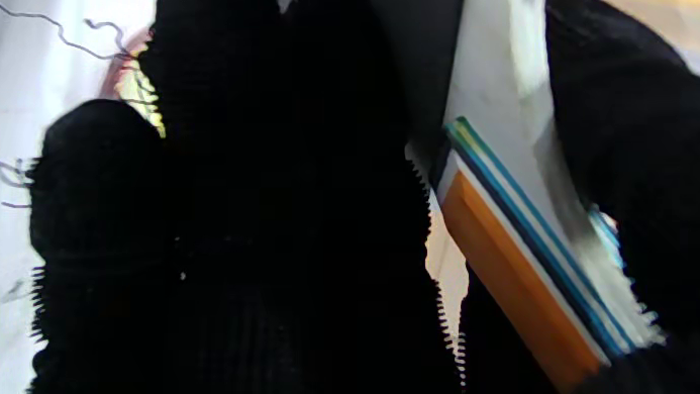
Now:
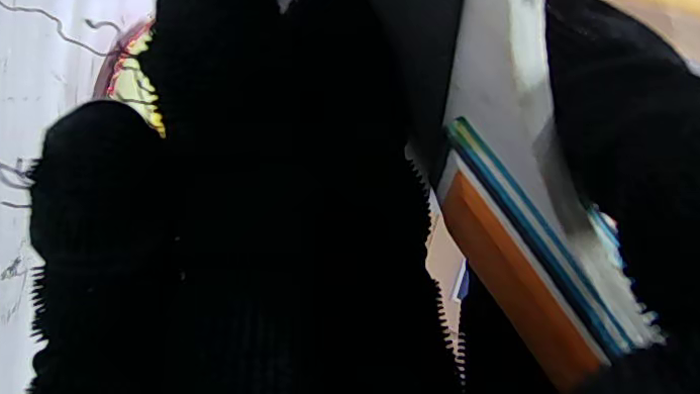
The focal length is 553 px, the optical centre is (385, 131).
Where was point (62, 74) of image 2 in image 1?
[63, 80]
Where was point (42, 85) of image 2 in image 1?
[43, 91]
